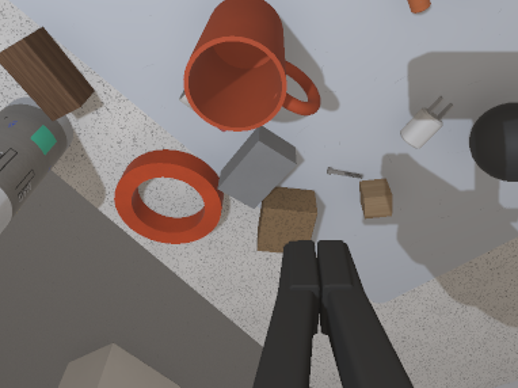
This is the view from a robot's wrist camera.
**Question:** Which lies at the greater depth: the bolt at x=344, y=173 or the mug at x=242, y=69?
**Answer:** the bolt

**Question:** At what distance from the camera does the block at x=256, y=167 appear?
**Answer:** 385 millimetres

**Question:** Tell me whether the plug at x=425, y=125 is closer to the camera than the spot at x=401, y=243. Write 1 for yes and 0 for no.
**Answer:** 1

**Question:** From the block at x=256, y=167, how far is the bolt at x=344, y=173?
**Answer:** 95 millimetres

